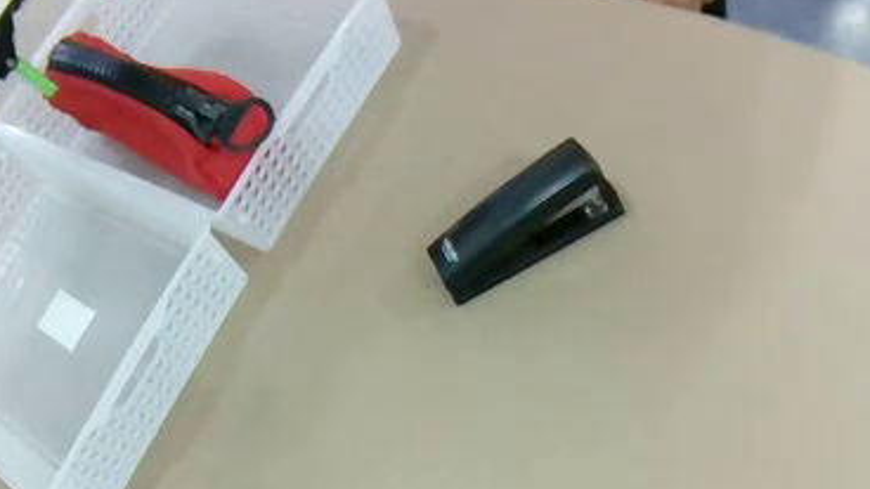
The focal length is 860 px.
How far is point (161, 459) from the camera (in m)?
0.573
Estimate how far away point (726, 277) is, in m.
0.466
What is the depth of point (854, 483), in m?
0.402
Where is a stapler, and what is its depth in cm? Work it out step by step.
Location: (528, 218)
Edge pixels: (437, 271), (601, 173)
Apparent size = √((601 - 437)² + (271 - 173)²) = 191 px
Actual size ≈ 11.2 cm
Distance = focal length · actual size / apparent size = 860 · 11.2 / 191 = 50.4 cm
